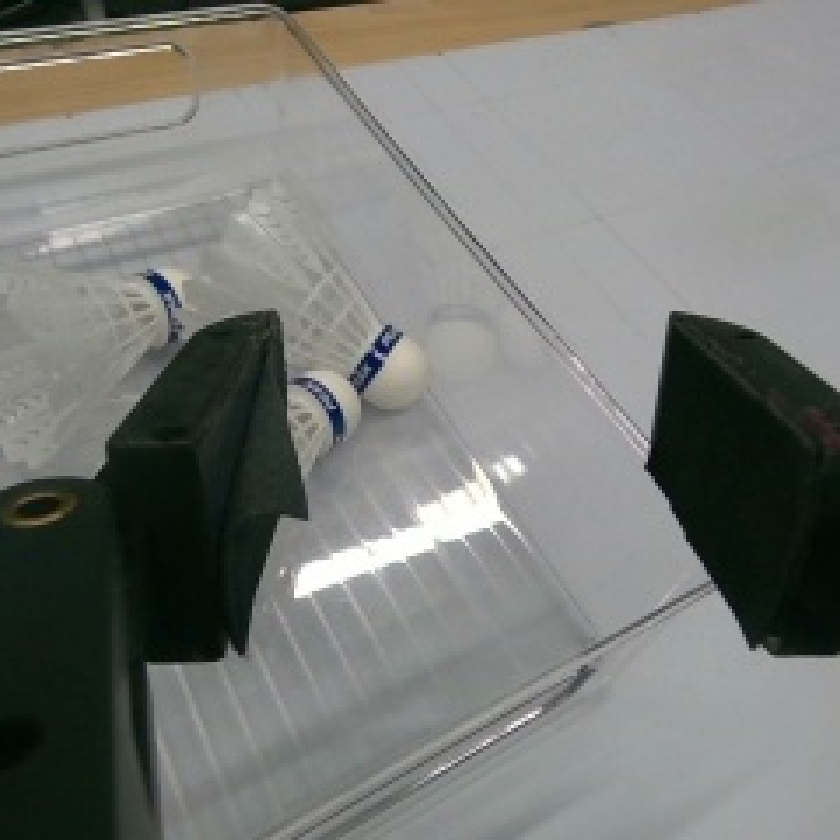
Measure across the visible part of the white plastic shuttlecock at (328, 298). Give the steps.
Physical size ≈ 7.1 cm
Opposite edges: (221, 239), (418, 348)
Size in pixels = √((418 - 221)² + (348 - 239)²) = 225 px
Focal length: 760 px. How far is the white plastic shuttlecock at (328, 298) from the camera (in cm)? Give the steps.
Depth = focal length · physical size / size in pixels = 760 · 7.1 / 225 = 24.0 cm
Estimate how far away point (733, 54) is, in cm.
47.7
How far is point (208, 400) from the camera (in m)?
0.085
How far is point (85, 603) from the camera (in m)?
0.062
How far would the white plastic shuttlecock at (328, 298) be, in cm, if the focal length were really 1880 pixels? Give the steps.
Depth = focal length · physical size / size in pixels = 1880 · 7.1 / 225 = 59.3 cm
